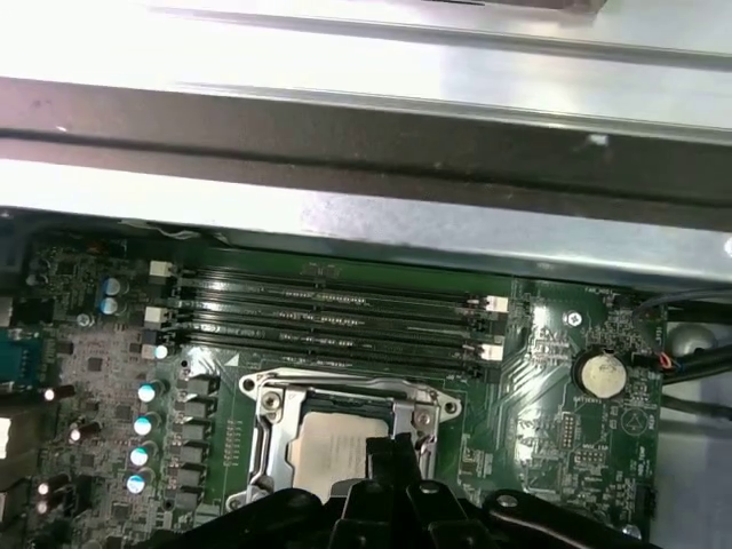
The range from the camera to the shiny cpu cover @ (336,448) is 201 mm.
Of the point at (544,143) and the point at (468,447), the lower depth value goes to the point at (544,143).
Straight-line distance, the shiny cpu cover @ (336,448) to the point at (439,398): 52 mm.
The range from the camera to the point at (439,398) is 208 mm.
